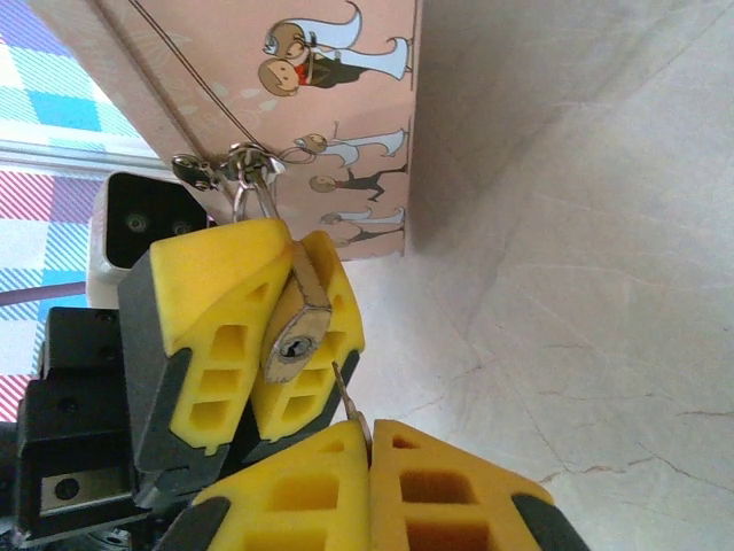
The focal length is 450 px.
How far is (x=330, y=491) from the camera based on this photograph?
7.2cm

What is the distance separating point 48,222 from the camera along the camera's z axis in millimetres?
785

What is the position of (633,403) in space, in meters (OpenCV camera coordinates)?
(0.083, 0.039, 0.137)

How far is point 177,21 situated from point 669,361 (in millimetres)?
156

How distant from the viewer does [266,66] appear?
0.115 meters

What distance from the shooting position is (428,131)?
0.255 meters

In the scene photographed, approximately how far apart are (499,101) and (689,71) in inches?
3.26

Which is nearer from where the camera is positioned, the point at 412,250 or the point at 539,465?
the point at 539,465

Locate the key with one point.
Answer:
[348, 402]

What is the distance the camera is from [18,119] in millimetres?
691

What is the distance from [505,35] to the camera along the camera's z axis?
0.647ft

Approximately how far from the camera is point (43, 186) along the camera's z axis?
2.614 ft

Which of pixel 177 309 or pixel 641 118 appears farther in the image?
pixel 641 118

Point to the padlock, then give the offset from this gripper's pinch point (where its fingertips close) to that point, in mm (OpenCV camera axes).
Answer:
(296, 339), offset (-18, -19, 22)

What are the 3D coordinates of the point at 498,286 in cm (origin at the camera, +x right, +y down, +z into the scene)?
(6.0, 0.4, 19.6)

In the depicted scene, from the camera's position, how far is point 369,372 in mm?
317

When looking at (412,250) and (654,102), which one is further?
(412,250)

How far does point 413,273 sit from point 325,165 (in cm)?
11.7

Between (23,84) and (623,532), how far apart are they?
82.8 centimetres
